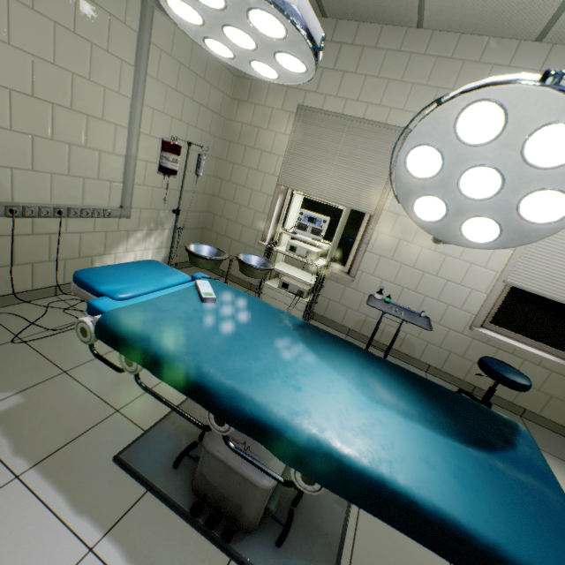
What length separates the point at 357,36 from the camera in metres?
2.99

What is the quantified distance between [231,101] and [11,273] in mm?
3082

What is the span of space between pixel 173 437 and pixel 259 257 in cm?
174

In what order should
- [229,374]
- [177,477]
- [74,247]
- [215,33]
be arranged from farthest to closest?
[74,247], [177,477], [215,33], [229,374]

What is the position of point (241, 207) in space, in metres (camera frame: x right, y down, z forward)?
(-0.57, -1.04, 3.93)

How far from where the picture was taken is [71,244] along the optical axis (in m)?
2.59

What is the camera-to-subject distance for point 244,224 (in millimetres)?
3967

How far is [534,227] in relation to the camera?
995mm

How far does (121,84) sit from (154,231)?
147cm

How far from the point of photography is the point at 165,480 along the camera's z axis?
142 centimetres

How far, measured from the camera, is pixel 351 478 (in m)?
0.82

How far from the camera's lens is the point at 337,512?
60.2 inches

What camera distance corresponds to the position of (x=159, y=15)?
249 cm

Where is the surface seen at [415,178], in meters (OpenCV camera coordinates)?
(0.53, -0.41, 1.12)

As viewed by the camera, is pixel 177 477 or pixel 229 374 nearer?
pixel 229 374

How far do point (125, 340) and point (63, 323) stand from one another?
1732mm

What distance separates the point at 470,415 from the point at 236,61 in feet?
6.09

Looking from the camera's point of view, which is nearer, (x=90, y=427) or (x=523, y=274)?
(x=90, y=427)

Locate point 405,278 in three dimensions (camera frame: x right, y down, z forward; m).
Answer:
(1.43, -0.05, 3.28)

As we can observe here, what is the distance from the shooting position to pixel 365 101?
309cm

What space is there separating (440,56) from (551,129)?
9.06ft

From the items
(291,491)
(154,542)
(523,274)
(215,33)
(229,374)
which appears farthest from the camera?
(523,274)

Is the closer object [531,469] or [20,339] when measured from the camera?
[531,469]
